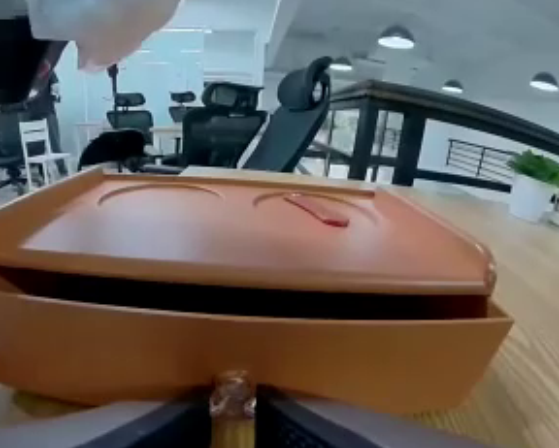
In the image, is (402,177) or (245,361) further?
(402,177)

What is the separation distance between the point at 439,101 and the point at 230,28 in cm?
498.3

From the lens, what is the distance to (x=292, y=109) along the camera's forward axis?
1042 millimetres

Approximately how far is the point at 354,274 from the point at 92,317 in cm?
10.8

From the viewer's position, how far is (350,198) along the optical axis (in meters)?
0.240

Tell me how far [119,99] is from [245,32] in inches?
122.51

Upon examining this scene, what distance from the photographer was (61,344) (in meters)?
0.096

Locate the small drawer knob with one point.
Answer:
(231,392)

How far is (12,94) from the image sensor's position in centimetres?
13.8

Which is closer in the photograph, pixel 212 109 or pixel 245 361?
pixel 245 361

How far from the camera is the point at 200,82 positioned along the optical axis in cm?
478.7

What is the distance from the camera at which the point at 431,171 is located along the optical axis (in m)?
0.918

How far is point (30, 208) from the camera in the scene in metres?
0.127

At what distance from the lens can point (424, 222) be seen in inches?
6.95

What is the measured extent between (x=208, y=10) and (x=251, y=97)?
4.227 meters

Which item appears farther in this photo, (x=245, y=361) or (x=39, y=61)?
(x=39, y=61)

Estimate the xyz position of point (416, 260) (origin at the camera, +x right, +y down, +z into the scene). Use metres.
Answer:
(0.068, 0.017, 0.140)

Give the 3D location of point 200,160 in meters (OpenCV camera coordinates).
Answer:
(-0.466, -0.392, 1.706)
